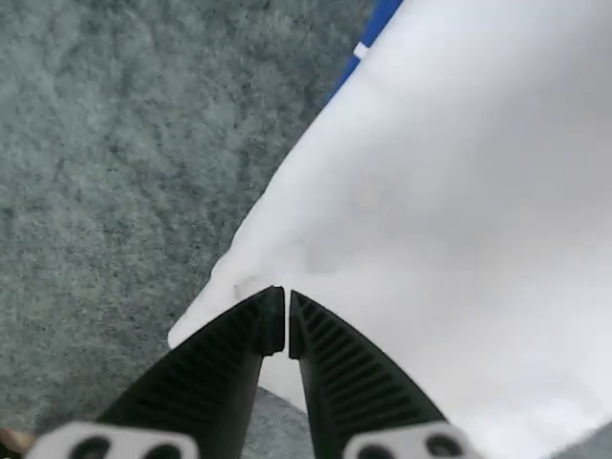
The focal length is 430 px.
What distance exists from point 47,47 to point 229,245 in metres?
0.102

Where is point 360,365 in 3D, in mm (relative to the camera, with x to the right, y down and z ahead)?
(10, 31, 99)

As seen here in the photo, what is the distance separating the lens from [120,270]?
200mm

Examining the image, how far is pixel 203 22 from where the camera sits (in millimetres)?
155

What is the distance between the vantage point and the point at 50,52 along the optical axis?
161mm

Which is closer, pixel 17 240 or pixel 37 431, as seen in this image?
pixel 17 240

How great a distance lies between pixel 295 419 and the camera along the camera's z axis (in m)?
0.240

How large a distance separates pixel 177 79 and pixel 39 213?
0.088 m

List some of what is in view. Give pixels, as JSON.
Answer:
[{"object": "white shirt", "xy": [448, 211]}]

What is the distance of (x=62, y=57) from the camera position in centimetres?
16.1

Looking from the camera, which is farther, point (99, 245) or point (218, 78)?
point (99, 245)

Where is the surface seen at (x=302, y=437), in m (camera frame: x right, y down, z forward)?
(-0.007, 0.118, 0.246)

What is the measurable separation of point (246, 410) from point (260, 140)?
10.7 cm

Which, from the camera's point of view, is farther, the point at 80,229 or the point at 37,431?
the point at 37,431

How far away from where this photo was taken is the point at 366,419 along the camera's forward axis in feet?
0.275

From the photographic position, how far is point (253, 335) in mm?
112

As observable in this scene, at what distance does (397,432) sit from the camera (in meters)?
0.077

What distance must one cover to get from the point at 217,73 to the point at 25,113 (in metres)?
0.079
